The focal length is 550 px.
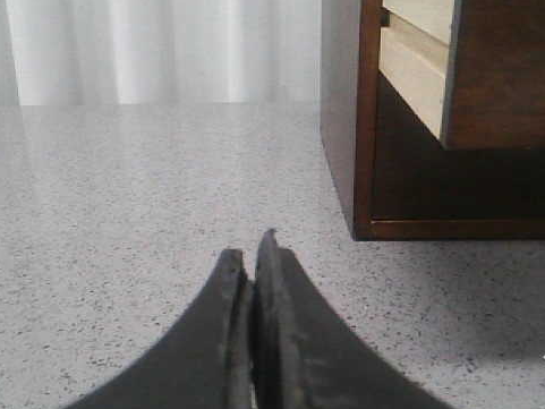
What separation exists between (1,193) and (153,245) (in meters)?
0.186

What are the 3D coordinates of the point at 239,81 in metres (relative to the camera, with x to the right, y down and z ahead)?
(-0.046, -0.174, 0.773)

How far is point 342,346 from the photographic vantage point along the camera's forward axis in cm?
7.8

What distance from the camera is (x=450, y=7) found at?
0.629 feet

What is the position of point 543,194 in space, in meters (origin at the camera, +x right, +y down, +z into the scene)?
(0.173, -0.007, 0.362)

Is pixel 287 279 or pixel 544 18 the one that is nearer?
pixel 287 279

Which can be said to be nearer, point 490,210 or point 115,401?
point 115,401

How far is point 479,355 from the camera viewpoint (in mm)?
270

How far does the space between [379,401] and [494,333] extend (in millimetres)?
246

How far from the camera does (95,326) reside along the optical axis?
29.5 cm

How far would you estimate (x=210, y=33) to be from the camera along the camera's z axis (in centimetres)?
74.3

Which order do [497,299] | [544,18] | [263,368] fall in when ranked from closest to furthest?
1. [263,368]
2. [544,18]
3. [497,299]

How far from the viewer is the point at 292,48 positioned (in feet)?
2.473

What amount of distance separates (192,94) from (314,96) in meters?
0.175

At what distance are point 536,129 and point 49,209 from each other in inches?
14.48

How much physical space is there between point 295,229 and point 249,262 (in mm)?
56

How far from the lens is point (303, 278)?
102 millimetres

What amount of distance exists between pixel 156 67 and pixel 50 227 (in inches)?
16.10

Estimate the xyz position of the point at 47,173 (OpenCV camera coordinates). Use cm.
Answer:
(-21.4, -2.9, 52.3)

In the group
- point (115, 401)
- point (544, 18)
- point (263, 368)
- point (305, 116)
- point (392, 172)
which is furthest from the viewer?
point (305, 116)

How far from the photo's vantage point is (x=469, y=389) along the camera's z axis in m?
0.250

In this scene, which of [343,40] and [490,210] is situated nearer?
[490,210]

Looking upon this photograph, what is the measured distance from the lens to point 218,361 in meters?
0.072
